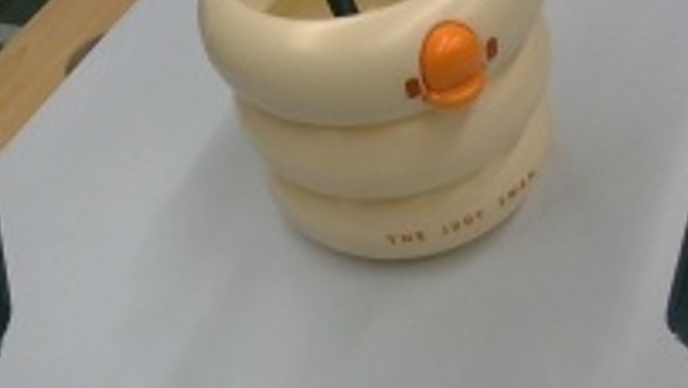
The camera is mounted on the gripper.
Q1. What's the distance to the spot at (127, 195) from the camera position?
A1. ~12.4 in

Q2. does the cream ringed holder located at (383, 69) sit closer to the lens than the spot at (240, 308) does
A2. Yes

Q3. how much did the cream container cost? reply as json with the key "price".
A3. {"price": "can't tell from the photo"}

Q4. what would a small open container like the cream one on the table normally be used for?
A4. it's normally used for holding pens or other small items.

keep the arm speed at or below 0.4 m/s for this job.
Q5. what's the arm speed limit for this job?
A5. 0.4 m/s

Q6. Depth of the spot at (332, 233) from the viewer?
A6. ~9.7 in

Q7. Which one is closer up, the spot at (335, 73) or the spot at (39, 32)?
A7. The spot at (335, 73)

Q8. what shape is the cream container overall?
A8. round, like stacked rings

